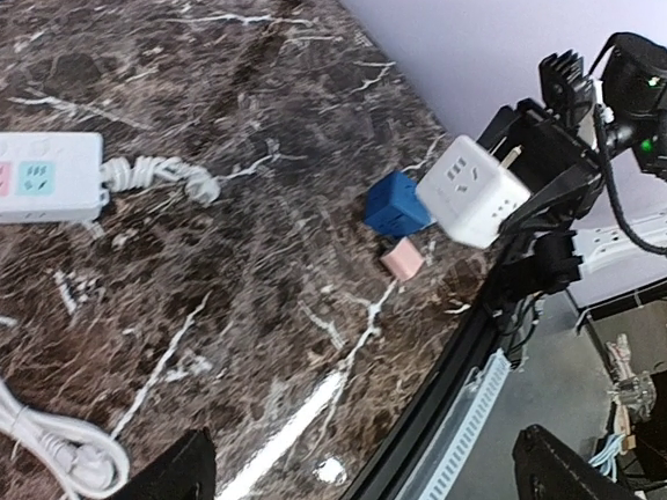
- Scanning the image from left to right, would you reach the white plug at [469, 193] after or before the gripper?
a. before
b. after
- b.
- Should the camera pan right to bring the white plug to the centre of the shot?
a. yes
b. no
- a.
